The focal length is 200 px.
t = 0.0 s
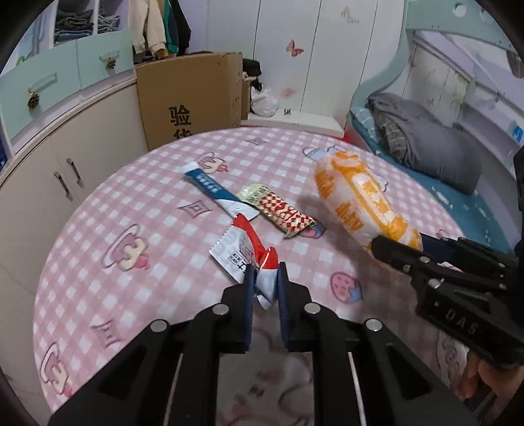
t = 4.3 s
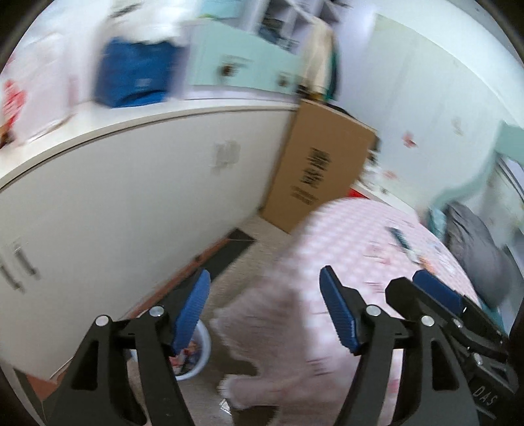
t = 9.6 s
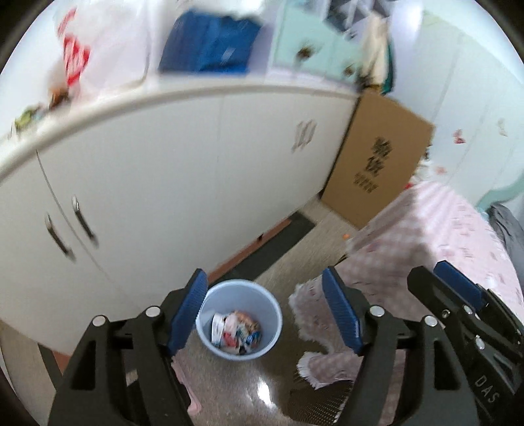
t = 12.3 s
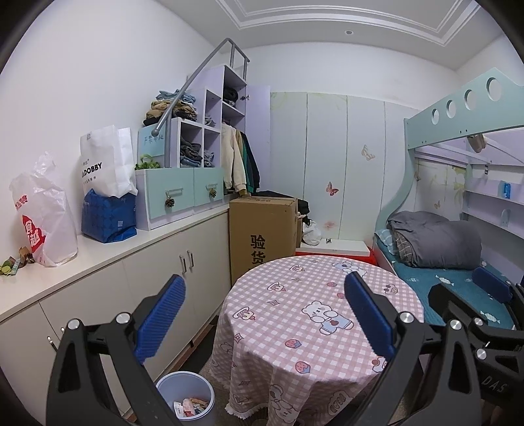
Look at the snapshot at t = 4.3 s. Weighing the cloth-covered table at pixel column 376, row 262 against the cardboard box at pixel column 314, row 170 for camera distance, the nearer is the cloth-covered table.
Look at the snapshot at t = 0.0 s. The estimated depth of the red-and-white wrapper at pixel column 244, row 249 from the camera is 13.9cm.
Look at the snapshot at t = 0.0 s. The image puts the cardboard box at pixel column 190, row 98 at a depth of 70.8cm.
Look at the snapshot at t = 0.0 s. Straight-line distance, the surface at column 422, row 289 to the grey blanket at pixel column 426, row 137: 116.9cm.
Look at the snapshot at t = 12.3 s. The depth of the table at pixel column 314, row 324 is 40.7cm.
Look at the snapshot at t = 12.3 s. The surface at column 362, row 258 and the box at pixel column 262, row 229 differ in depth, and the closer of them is the box at pixel column 262, row 229.
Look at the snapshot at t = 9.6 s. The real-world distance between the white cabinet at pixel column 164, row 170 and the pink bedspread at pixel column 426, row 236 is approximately 48.0cm.
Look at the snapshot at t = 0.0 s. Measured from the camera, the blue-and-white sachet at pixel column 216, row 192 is 19.8cm away.
